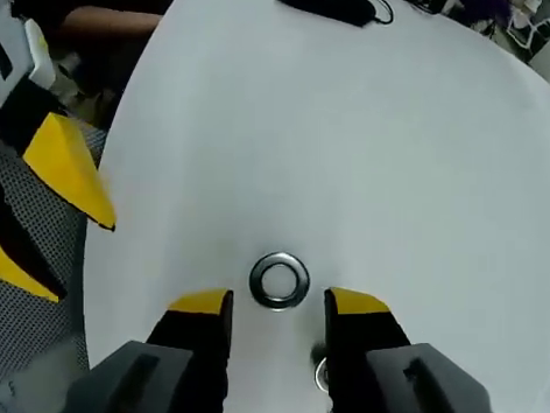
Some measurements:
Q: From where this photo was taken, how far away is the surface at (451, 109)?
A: Its depth is about 0.184 metres.
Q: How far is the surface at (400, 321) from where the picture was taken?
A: That's 0.144 metres.
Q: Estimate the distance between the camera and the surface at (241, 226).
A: Close to 0.153 metres.
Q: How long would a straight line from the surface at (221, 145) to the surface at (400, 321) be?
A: Close to 0.178 metres.
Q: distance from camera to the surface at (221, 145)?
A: I'd say 0.164 metres.
